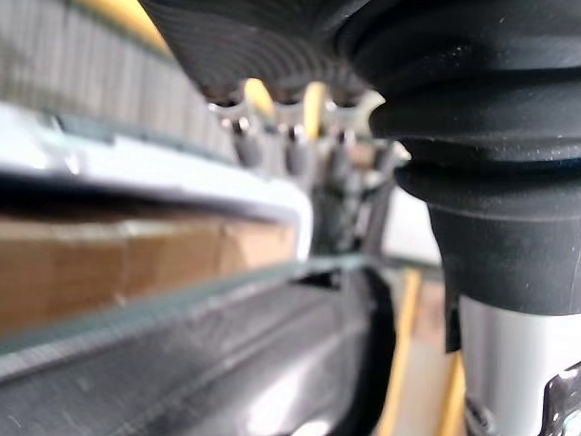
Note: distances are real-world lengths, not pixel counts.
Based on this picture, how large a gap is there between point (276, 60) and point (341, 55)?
21 mm

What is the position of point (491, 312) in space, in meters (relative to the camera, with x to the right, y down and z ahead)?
(0.047, 0.022, 0.064)

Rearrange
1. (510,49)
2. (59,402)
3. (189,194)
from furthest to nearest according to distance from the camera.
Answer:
(189,194), (59,402), (510,49)

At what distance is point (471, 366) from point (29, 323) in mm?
186

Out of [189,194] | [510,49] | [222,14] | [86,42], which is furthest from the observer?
[86,42]

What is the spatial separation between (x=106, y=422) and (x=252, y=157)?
0.487ft

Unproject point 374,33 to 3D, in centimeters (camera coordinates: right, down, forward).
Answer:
(2.0, -4.3, 6.8)

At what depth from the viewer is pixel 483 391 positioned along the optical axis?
0.248ft

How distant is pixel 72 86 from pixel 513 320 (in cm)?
72.0

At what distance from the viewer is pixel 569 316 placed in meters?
0.06

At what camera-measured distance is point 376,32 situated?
0.07m

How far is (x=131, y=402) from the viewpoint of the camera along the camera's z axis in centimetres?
14.1

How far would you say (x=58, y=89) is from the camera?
535mm

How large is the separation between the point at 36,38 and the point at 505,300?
2.324ft

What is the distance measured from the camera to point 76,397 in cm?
12.4

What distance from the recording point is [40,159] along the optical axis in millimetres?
149

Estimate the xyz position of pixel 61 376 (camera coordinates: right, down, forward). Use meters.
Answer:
(-0.096, 0.067, 0.122)

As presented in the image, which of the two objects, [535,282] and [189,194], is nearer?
[535,282]

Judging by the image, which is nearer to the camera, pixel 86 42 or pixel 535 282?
pixel 535 282

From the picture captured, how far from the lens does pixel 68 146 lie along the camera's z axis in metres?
0.16

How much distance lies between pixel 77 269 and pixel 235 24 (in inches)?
5.94

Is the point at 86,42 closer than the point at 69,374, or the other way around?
the point at 69,374

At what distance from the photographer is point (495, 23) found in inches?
2.04
